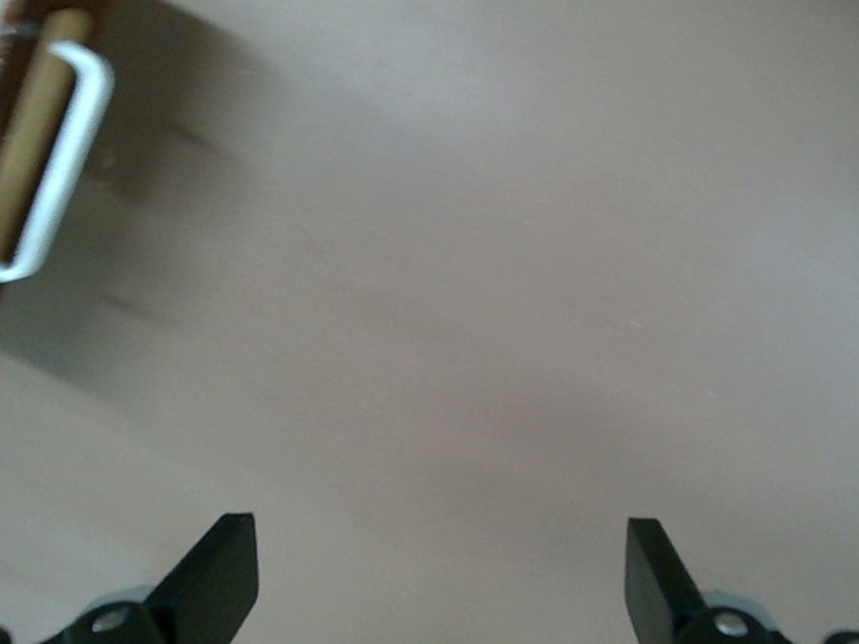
Query: Based on this wrist cam shot, is the handle at [54, 158] left of where the TCP is now?
Result: Yes
Query: From the tips of the fingers, how far forward along the approach axis is the handle at [54, 158]? Give it in cm.
Result: 28.3 centimeters
Query: How far is the handle at [54, 158] displaced vertically from the end effector's aim, in the end effector frame? Give it in cm.
Result: 12.9 centimeters up
